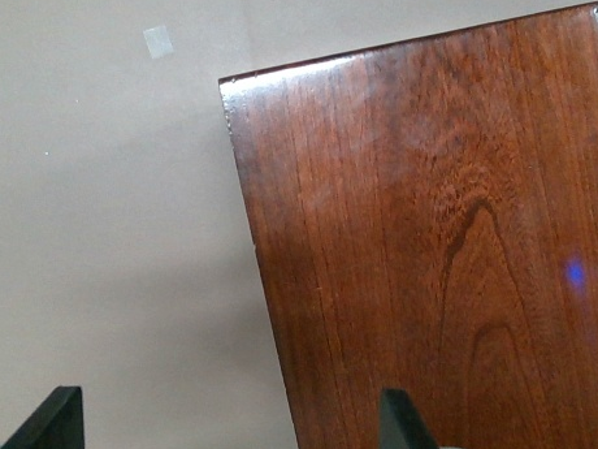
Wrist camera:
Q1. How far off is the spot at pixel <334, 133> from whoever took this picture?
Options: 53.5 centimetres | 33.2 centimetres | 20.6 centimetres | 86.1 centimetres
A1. 33.2 centimetres

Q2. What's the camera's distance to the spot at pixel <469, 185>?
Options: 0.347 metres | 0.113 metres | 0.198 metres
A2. 0.347 metres

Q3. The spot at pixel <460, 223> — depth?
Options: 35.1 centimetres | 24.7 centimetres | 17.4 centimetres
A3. 35.1 centimetres

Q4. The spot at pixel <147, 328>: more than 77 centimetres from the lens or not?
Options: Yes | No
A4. No

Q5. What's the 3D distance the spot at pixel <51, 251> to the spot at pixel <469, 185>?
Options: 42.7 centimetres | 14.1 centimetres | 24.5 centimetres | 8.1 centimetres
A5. 42.7 centimetres

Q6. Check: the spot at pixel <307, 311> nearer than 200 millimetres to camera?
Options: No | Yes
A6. No

